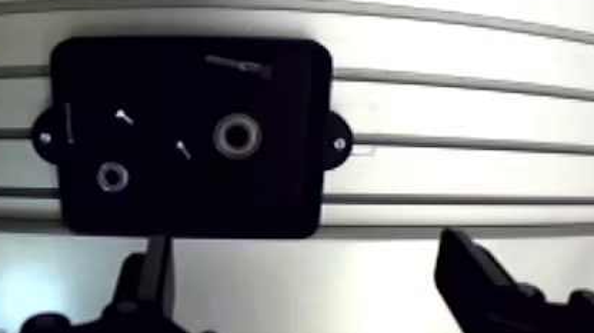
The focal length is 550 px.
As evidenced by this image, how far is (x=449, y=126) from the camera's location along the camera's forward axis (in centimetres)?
43.3

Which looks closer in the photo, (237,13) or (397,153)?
(237,13)

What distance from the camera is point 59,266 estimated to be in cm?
41.8

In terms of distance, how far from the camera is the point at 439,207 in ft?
1.502

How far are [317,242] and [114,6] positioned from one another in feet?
0.797

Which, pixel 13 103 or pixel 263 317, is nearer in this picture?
pixel 13 103

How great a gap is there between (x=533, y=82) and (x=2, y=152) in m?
0.439

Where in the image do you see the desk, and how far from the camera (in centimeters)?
(496,123), 43.7 centimeters

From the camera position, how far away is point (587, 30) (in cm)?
41.9

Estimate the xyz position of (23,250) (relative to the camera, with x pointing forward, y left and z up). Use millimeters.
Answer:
(408, 224, -70)

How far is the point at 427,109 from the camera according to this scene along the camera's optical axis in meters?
0.425

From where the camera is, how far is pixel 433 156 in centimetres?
43.9

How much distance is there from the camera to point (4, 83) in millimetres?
371

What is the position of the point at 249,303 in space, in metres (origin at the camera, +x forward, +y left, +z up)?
(0.458, 0.039, -0.117)

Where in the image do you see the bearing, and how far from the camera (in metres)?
(237, 135), 0.397 metres

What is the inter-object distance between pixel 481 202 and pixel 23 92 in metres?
0.389

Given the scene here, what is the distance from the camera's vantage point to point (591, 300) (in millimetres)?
128

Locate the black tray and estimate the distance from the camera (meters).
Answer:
[180,212], 0.412 meters

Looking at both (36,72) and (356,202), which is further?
(356,202)

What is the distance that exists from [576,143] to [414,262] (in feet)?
0.608
